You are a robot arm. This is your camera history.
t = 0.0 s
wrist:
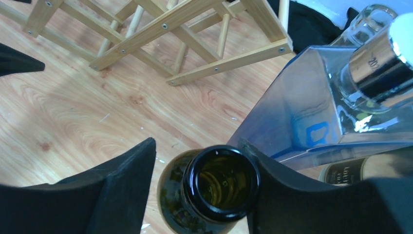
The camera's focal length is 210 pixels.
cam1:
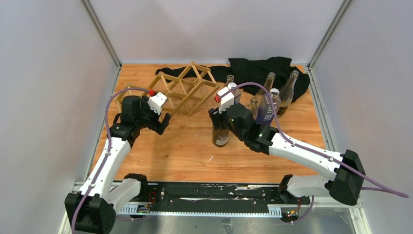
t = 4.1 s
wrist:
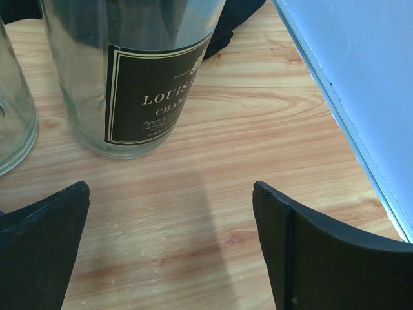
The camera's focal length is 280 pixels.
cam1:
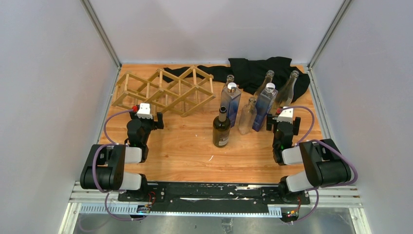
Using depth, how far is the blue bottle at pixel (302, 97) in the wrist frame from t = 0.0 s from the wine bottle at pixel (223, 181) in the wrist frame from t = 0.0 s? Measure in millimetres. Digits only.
67
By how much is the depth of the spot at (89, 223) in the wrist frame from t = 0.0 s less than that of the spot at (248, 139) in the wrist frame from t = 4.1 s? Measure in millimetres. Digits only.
181
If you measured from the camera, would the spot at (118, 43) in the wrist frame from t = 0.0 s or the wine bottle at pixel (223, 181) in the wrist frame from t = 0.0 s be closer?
wine bottle at pixel (223, 181) in the wrist frame from t = 0.0 s
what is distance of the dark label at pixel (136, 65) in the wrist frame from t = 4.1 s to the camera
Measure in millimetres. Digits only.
113
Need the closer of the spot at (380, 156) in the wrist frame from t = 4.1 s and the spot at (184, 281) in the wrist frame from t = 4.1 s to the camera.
spot at (184, 281) in the wrist frame from t = 4.1 s
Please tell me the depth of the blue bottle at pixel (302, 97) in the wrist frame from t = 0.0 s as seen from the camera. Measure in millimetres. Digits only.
122
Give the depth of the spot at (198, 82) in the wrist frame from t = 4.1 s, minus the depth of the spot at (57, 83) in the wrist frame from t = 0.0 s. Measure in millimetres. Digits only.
-134
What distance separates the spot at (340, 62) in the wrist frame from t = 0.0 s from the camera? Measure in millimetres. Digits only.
107
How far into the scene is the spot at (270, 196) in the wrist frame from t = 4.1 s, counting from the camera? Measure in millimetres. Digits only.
125
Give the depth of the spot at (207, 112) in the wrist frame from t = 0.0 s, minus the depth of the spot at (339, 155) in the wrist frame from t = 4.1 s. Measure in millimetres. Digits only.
123
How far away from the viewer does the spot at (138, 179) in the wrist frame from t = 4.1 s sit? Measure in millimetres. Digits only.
200
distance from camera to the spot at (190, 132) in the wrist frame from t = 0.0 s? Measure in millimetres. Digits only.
379
